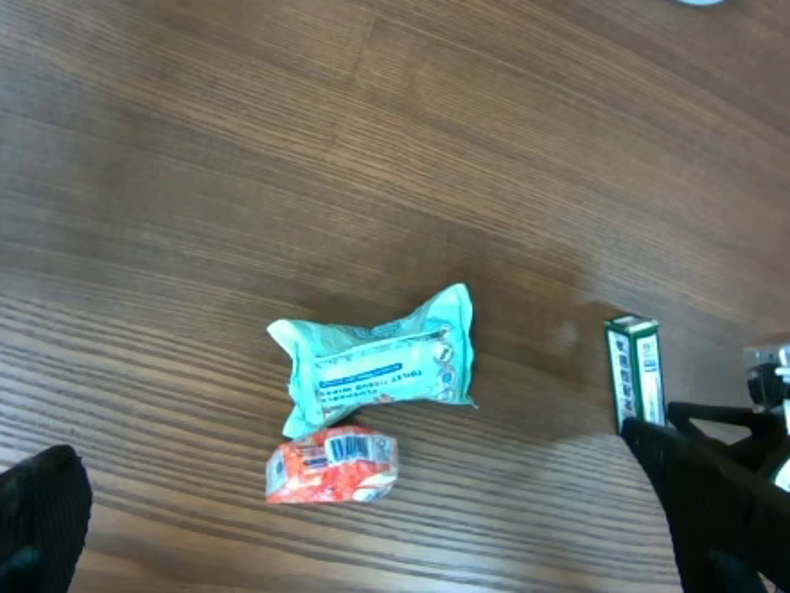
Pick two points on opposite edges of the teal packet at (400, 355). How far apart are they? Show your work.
True size ≈ 10.7 cm
Endpoints: (291, 377), (469, 342)
Apparent size = sqrt((469 - 291)^2 + (377 - 342)^2) = 181 px
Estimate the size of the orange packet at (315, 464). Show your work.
True size ≈ 7.3 cm
Endpoints: (268, 464), (395, 464)
Apparent size = 395 - 268 = 127 px
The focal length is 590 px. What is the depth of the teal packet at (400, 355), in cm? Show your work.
Depth = focal length * true size / apparent size = 590 * 10.7 / 181 = 34.9 cm
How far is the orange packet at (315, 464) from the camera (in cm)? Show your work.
Depth = focal length * true size / apparent size = 590 * 7.3 / 127 = 33.9 cm
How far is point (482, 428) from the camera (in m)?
0.406
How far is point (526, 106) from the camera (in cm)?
38.8
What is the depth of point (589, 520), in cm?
44.0
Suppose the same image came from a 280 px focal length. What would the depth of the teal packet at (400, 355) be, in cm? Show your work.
Depth = focal length * true size / apparent size = 280 * 10.7 / 181 = 16.6 cm
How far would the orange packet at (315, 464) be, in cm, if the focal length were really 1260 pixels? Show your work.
Depth = focal length * true size / apparent size = 1260 * 7.3 / 127 = 72.4 cm
